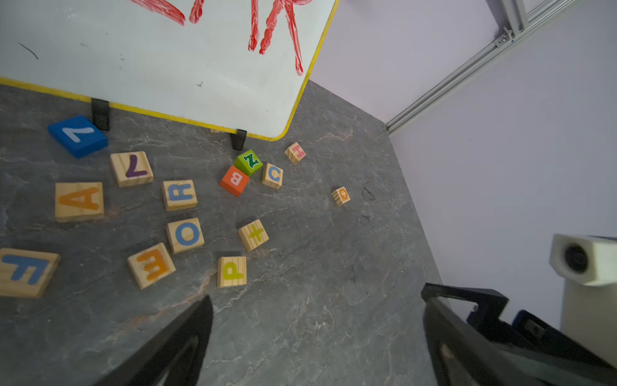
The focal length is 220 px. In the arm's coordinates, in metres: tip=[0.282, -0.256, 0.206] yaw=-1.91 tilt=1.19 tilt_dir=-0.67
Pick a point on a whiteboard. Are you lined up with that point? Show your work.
Whiteboard: at (108, 50)
Where the gripper would land, going straight down: (190, 334)
Error right in the picture ≈ -0.157 m
Error up in the picture ≈ 0.215 m
Picture right, in the arm's axes = (cos(yaw), sin(yaw)) = (cos(-1.91), sin(-1.91)) = (-0.333, -0.943)
Picture up, in the arm's axes = (-sin(yaw), cos(yaw)) = (0.943, -0.333)
Move = error right × picture right + error up × picture up = -0.157 × (-0.333, -0.943) + 0.215 × (0.943, -0.333) = (0.255, 0.076) m
Target = tip + move = (0.282, -0.256) + (0.255, 0.076) = (0.537, -0.180) m
Distance to move = √(0.255² + 0.076²) = 0.266 m
Lined up (within 0.02 m)? 0.266 ≥ 0.02, so no
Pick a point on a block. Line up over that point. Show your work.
Block: at (76, 133)
Where the gripper would land, going straight down: (190, 334)
Error right in the picture ≈ -0.155 m
Error up in the picture ≈ 0.153 m
Picture right, in the arm's axes = (cos(yaw), sin(yaw)) = (cos(-1.91), sin(-1.91)) = (-0.333, -0.943)
Picture up, in the arm's axes = (-sin(yaw), cos(yaw)) = (0.943, -0.333)
Move = error right × picture right + error up × picture up = -0.155 × (-0.333, -0.943) + 0.153 × (0.943, -0.333) = (0.196, 0.095) m
Target = tip + move = (0.282, -0.256) + (0.196, 0.095) = (0.478, -0.161) m
Distance to move = √(0.196² + 0.095²) = 0.218 m
Already lined up (within 0.02 m)? 0.218 ≥ 0.02, so no
